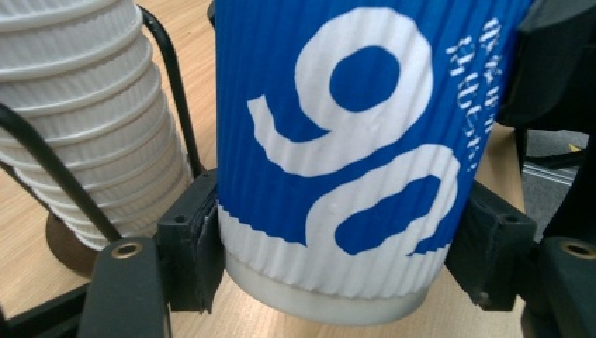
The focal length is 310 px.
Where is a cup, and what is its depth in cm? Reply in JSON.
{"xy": [345, 141], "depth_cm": 5.2}
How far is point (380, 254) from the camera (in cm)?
6.0
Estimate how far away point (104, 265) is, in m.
0.059
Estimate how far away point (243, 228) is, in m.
0.065
